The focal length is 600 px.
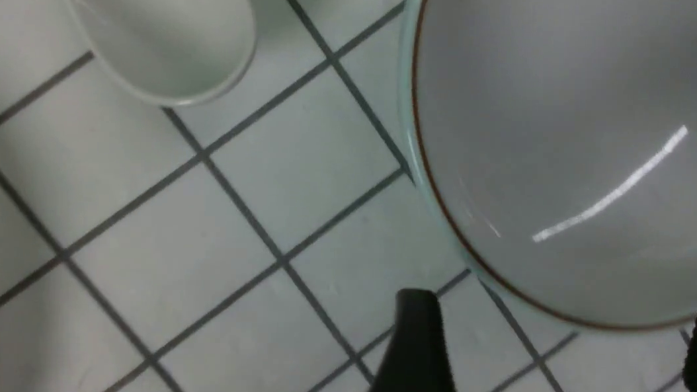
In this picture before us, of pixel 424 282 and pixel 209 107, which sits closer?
pixel 209 107

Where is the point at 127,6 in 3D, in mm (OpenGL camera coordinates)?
(-63, 54, -170)

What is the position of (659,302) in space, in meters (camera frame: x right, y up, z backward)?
(0.111, -0.038, -0.215)

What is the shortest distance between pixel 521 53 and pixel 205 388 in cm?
14.8

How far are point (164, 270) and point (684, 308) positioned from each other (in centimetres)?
18.1

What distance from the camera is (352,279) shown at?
7.63 inches

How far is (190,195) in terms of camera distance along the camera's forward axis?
0.590 ft

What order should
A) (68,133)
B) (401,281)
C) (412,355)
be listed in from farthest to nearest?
(401,281) > (68,133) > (412,355)

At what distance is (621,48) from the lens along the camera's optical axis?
20.5 cm

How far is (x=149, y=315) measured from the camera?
0.596ft

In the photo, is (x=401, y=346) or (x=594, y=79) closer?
(x=401, y=346)

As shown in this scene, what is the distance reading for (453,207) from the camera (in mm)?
199

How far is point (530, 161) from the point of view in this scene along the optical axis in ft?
0.66

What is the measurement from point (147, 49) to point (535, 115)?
4.92 inches

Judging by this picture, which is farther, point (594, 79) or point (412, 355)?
point (594, 79)

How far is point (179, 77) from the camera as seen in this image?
0.567 ft

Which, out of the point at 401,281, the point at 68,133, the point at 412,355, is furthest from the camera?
the point at 401,281

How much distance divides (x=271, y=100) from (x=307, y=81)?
0.041ft

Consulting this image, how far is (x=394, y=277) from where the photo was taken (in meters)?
0.20

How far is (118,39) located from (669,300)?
8.01 inches

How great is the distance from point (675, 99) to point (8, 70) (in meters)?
0.21

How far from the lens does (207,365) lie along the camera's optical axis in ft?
0.61

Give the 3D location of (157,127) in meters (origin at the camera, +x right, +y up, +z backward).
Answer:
(-0.056, 0.020, -0.176)
